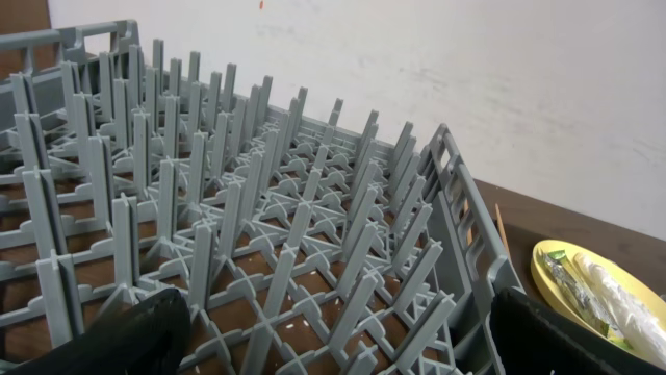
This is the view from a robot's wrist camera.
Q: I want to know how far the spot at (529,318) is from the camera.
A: 78 mm
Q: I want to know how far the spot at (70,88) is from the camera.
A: 355 mm
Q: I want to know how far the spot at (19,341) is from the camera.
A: 205 mm
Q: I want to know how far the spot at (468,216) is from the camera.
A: 333 mm
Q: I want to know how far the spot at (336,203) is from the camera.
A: 398 mm
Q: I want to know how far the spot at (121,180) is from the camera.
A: 328 mm
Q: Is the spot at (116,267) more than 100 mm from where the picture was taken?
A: yes
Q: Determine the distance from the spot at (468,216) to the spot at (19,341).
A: 355 mm
